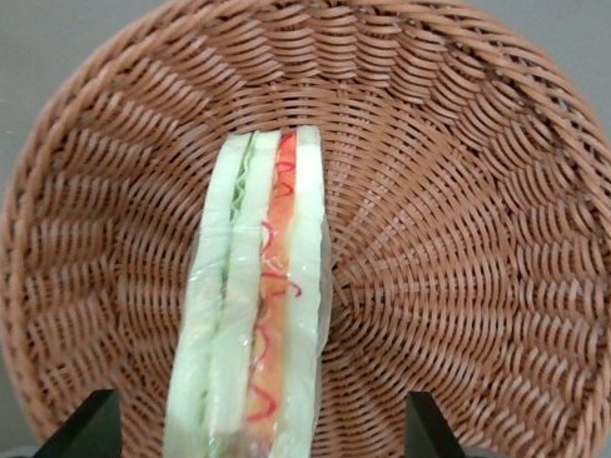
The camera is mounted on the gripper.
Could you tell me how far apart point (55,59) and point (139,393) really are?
18.9 centimetres.

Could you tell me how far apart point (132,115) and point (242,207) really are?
9.9 centimetres.

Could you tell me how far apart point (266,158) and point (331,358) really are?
13.0 centimetres.

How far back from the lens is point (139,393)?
26.4 centimetres.

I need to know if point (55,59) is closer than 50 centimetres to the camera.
Yes.

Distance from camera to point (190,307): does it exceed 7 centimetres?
Yes.

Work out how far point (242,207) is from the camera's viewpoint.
17.3 centimetres.

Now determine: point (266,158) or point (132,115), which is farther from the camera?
Point (132,115).

